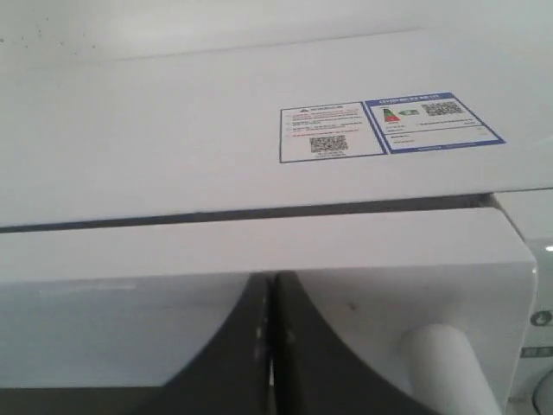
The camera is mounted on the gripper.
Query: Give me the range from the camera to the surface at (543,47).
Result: 40.4 cm
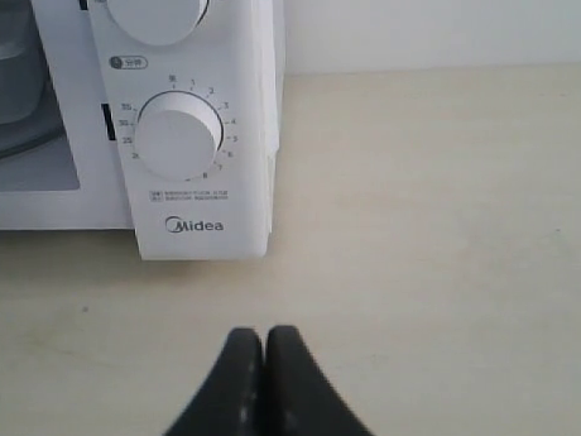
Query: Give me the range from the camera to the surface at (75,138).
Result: 36.9 cm
